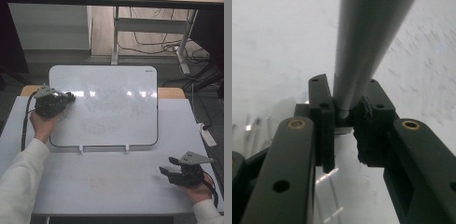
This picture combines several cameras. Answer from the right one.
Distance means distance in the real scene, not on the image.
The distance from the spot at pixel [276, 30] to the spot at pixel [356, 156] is eighty-five millimetres.
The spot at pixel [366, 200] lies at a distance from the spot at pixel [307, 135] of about seventy-one millimetres.
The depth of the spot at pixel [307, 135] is seventy-two millimetres.
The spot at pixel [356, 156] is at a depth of one hundred twenty-six millimetres.
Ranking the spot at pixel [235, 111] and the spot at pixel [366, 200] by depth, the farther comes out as the spot at pixel [366, 200].
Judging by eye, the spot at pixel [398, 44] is one hundred seventy-seven millimetres from the camera.
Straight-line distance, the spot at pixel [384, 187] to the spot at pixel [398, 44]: one hundred twelve millimetres.
